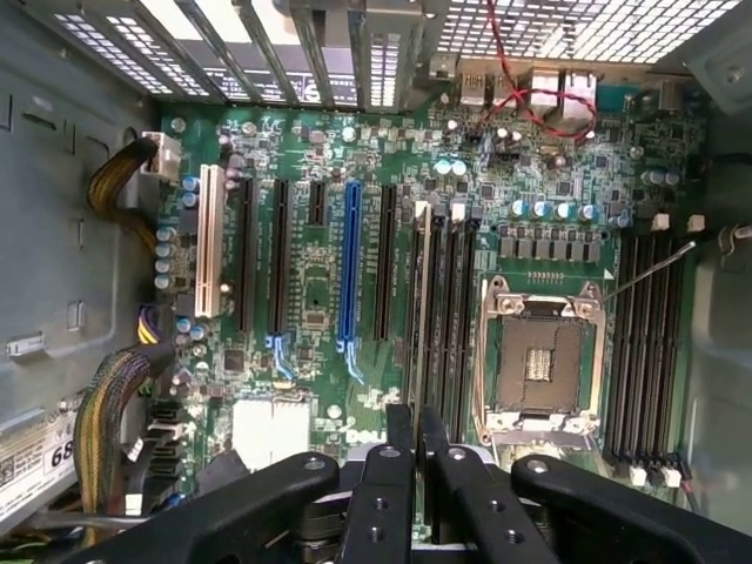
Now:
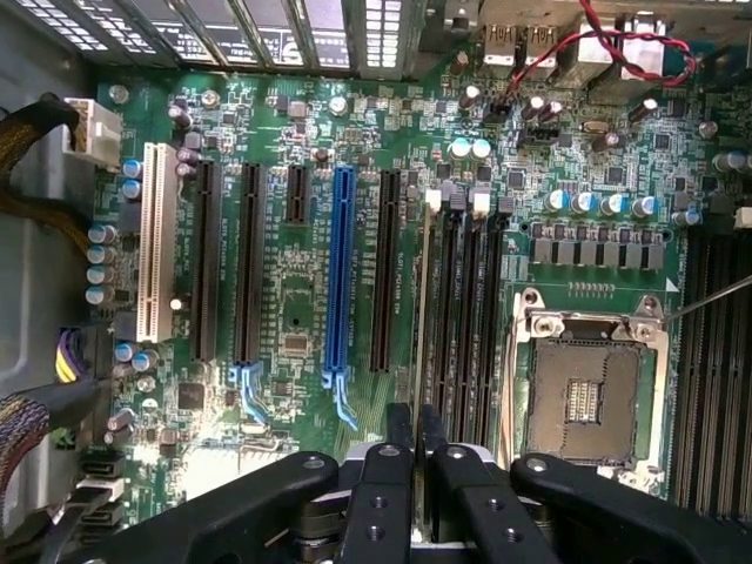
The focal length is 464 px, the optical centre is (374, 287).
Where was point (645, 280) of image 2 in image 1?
[588, 270]
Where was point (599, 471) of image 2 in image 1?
[552, 420]
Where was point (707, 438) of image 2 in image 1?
[635, 393]
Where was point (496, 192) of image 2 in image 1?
[471, 201]
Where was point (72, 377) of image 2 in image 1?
[153, 341]
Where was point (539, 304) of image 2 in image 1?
[505, 289]
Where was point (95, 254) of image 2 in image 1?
[162, 249]
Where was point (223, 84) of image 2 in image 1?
[259, 116]
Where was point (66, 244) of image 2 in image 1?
[138, 242]
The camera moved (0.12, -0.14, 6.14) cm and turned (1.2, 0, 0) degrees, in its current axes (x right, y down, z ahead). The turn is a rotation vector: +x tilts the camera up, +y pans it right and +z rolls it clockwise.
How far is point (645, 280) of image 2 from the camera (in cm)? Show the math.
In image 1: (588, 270)
Lens distortion: small
Without the rotation = (588, 270) rotated by (-1.2, 0, 0) degrees = (588, 280)
Parallax in x = 588 - 645 = -57 px
Pixels from centre = 588 - 374 = 214 px
Depth = (focal length * move right - pixels from centre * move ahead) / parallax = (464 * 0.12 - 214 * 6.14) / (-57) = (55.68 - 1313.96) / (-57) = -1258.28 / (-57) = 22.1 cm
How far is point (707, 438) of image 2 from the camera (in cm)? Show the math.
In image 1: (635, 393)
Lens distortion: small
Without the rotation = (635, 393) rotated by (-1.2, 0, 0) degrees = (636, 403)
Parallax in x = 636 - 707 = -71 px
Pixels from centre = 636 - 374 = 262 px
Depth = (focal length * move right - pixels from centre * move ahead) / parallax = (464 * 0.12 - 262 * 6.14) / (-71) = (55.68 - 1608.68) / (-71) = -1553 / (-71) = 21.9 cm
